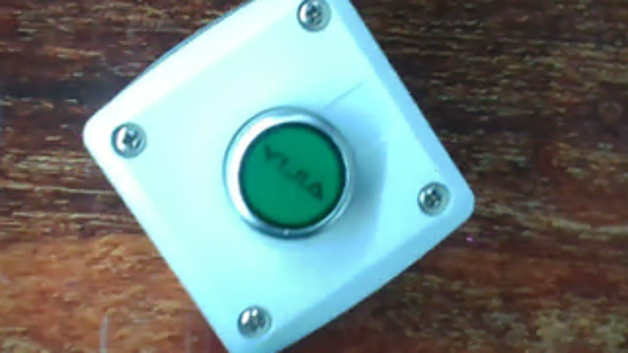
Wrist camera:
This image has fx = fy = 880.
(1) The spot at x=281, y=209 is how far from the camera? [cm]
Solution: 19 centimeters.
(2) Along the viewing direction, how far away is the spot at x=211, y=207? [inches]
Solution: 8 inches.
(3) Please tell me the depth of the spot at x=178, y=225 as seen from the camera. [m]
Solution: 0.20 meters.
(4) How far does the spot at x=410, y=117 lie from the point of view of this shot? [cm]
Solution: 21 centimeters.
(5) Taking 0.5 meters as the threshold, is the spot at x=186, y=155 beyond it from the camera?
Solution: Nope.
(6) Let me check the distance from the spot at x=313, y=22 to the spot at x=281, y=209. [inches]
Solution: 2 inches.
